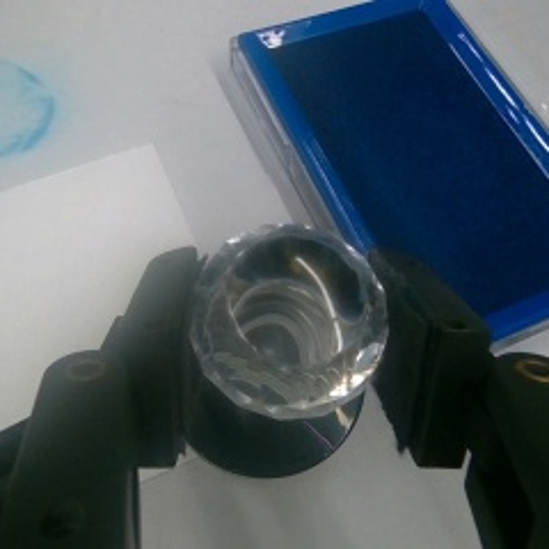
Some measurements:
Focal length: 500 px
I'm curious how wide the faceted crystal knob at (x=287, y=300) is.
3.2 cm
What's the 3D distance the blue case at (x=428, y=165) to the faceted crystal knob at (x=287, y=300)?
10.2 cm
